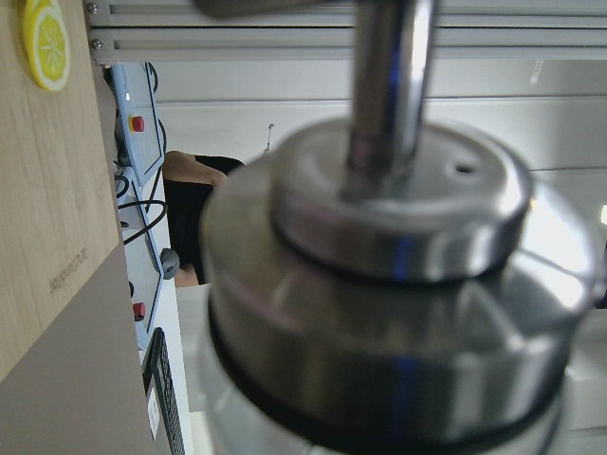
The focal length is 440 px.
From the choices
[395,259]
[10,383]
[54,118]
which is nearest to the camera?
[395,259]

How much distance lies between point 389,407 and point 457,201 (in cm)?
9.1

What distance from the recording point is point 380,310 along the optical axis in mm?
158

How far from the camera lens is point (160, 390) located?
88.0 cm

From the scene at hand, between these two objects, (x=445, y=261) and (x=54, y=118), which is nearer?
(x=445, y=261)

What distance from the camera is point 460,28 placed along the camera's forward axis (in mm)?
473

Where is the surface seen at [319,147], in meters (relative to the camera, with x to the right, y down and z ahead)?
(0.007, -0.039, 0.216)

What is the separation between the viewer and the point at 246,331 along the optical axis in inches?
6.50

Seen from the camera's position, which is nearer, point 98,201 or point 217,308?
point 217,308

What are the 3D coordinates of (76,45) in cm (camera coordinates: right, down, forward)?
(-19.7, -15.6, 37.7)

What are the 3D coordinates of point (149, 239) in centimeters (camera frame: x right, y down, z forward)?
(-32.4, 2.8, 91.6)

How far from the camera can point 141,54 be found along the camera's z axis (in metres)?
0.453

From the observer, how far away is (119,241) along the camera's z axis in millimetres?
504

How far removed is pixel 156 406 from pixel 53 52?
0.669 m

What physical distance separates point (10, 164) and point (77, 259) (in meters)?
0.112

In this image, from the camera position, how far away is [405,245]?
0.561 feet

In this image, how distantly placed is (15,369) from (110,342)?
175mm

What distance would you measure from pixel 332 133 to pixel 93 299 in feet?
1.060

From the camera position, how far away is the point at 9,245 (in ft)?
0.882

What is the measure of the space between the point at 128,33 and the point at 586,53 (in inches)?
19.62

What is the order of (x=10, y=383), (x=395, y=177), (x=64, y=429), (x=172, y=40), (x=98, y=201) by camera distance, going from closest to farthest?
(x=395, y=177), (x=10, y=383), (x=64, y=429), (x=98, y=201), (x=172, y=40)

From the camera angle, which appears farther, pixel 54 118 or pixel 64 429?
pixel 64 429

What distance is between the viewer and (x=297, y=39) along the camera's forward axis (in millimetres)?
461
